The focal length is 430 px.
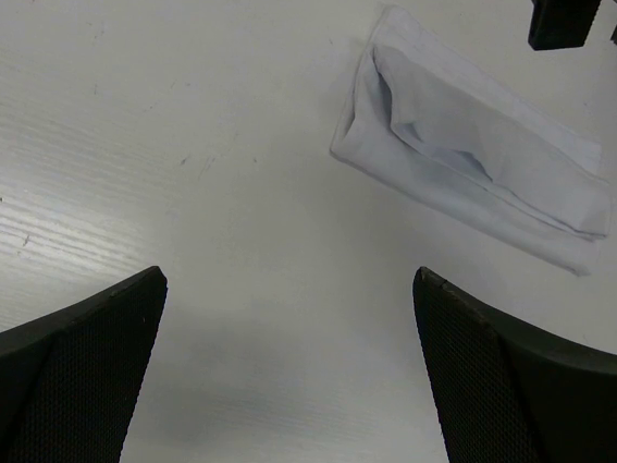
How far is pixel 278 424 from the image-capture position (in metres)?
0.290

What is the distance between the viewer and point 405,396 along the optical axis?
0.339 meters

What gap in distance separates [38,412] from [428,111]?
1.201 ft

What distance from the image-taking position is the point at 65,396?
8.6 cm

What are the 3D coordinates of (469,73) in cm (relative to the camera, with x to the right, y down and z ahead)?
(15.9, -15.6, 41.8)

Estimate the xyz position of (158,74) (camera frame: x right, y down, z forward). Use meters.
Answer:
(-0.100, -0.105, 0.282)

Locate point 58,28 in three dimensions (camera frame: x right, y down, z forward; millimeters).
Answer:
(-154, -125, 257)

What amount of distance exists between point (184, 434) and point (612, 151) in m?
0.561

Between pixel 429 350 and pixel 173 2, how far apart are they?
11.27 inches

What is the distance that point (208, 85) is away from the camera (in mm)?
296

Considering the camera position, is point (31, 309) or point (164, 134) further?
point (164, 134)

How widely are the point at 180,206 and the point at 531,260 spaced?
343 mm

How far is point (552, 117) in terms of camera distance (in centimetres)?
47.2

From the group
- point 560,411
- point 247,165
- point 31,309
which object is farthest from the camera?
point 247,165

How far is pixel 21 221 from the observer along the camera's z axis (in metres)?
0.237

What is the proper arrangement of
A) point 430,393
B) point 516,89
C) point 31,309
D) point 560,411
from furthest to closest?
point 516,89
point 430,393
point 31,309
point 560,411

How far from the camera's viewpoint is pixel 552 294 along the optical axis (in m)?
0.434

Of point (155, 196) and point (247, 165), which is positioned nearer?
point (155, 196)

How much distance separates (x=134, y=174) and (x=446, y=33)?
0.324 metres

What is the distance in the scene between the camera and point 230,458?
0.894 ft

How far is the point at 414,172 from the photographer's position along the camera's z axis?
368 mm

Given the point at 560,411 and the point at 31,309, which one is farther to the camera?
the point at 31,309

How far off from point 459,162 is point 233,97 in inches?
8.48
